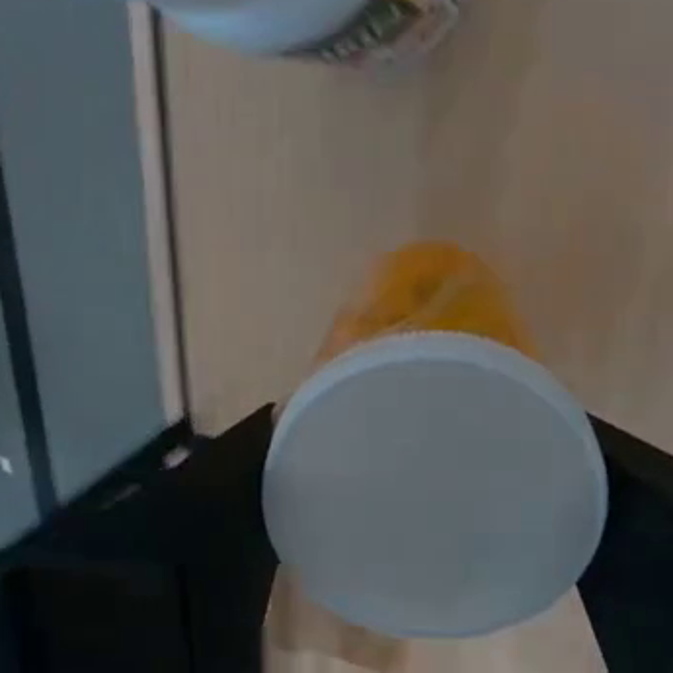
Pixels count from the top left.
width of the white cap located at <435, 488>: 4.2 centimetres
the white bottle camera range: 10.3 centimetres
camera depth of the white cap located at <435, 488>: 7.7 centimetres
